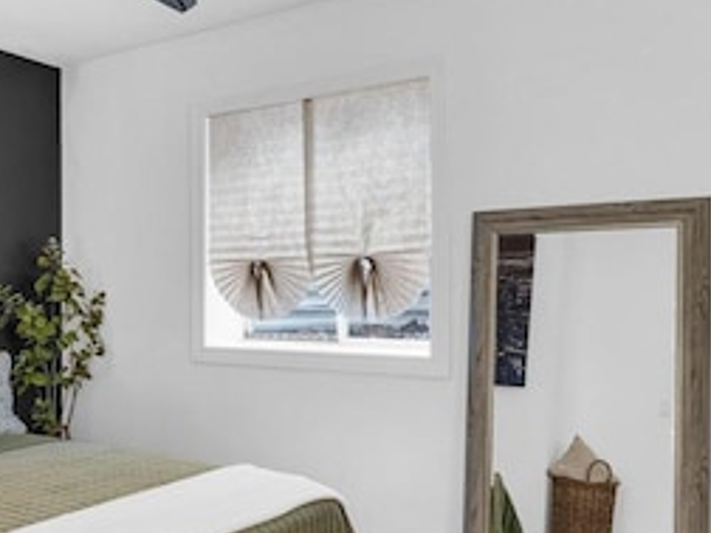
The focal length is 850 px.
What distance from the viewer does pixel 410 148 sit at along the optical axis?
382 centimetres

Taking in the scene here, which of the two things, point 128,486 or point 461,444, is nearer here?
point 128,486

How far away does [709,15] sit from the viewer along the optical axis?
3243 millimetres

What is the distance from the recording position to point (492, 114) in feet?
11.8

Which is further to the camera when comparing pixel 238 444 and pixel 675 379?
pixel 238 444

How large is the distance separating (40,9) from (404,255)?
2.04m

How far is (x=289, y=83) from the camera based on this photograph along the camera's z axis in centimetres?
406

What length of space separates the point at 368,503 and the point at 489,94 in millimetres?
1819

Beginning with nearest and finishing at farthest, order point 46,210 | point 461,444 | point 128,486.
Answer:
point 128,486, point 461,444, point 46,210

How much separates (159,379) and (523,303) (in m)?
1.97

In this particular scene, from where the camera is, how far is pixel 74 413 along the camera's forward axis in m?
4.65

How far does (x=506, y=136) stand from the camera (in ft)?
11.7

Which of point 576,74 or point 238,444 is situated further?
point 238,444

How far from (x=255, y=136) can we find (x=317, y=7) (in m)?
0.67

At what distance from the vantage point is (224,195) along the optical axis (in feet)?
14.0

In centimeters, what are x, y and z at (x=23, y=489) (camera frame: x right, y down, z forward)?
(-118, 79, 283)

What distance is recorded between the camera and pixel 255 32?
4169 mm

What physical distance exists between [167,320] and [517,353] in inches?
73.0

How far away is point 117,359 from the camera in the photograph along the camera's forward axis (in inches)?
179

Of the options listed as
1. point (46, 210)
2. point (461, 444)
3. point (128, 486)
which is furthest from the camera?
point (46, 210)

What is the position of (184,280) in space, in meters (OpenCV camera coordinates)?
(-0.90, 0.07, 4.34)

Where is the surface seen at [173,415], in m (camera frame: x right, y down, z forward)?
(-0.96, 0.79, 4.34)

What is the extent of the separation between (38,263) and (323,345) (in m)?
1.76
